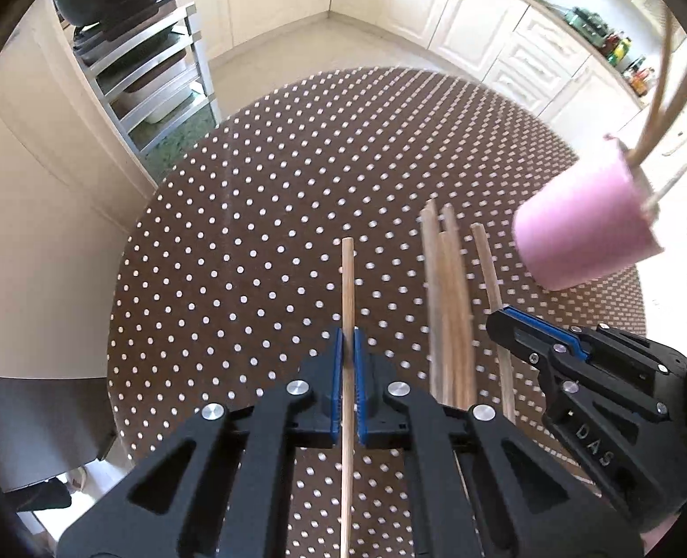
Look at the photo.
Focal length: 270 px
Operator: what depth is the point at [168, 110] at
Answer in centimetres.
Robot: 52.7 cm
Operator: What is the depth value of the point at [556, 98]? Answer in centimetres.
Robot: 90.9 cm
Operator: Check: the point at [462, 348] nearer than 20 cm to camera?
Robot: Yes
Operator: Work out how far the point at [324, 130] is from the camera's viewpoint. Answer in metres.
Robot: 0.171 m
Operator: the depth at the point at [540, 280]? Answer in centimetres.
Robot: 15.8 cm
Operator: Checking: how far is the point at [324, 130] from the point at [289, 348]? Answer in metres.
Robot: 0.143 m
